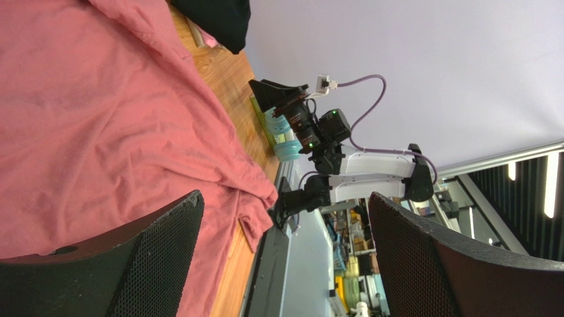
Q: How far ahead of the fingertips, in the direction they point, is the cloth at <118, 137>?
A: The cloth at <118, 137>: 0.160 meters.
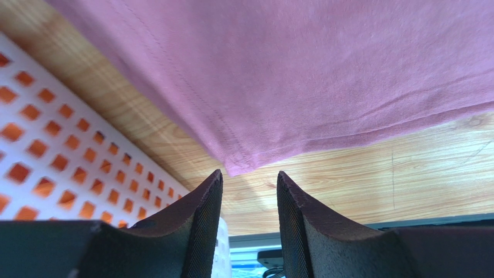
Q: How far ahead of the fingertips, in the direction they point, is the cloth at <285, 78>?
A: The cloth at <285, 78>: 0.024 meters.
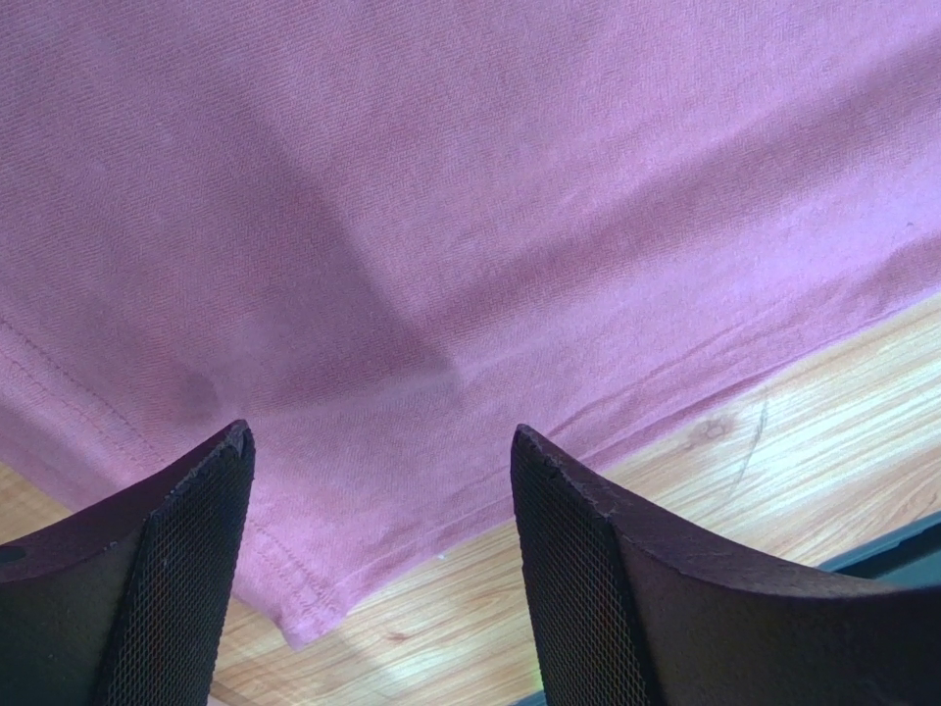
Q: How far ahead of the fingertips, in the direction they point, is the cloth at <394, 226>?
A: The cloth at <394, 226>: 0.030 meters.
